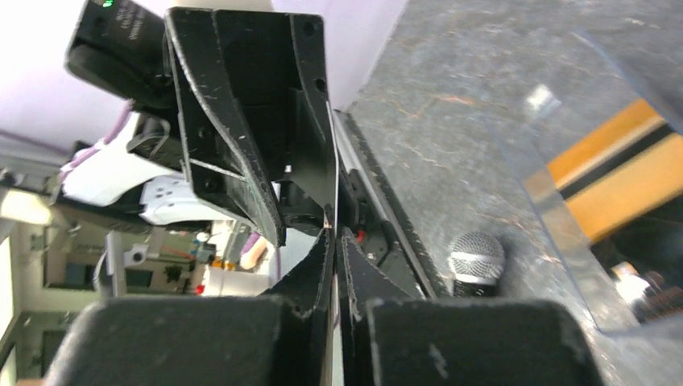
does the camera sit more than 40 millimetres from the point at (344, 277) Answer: Yep.
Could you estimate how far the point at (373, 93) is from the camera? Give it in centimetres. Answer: ~64.2 centimetres.
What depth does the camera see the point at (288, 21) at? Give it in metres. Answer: ~0.194 metres.
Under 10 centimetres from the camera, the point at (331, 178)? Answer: Nope.
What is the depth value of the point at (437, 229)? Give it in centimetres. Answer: ~42.4 centimetres.
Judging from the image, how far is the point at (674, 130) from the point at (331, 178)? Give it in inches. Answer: ~9.7 inches.
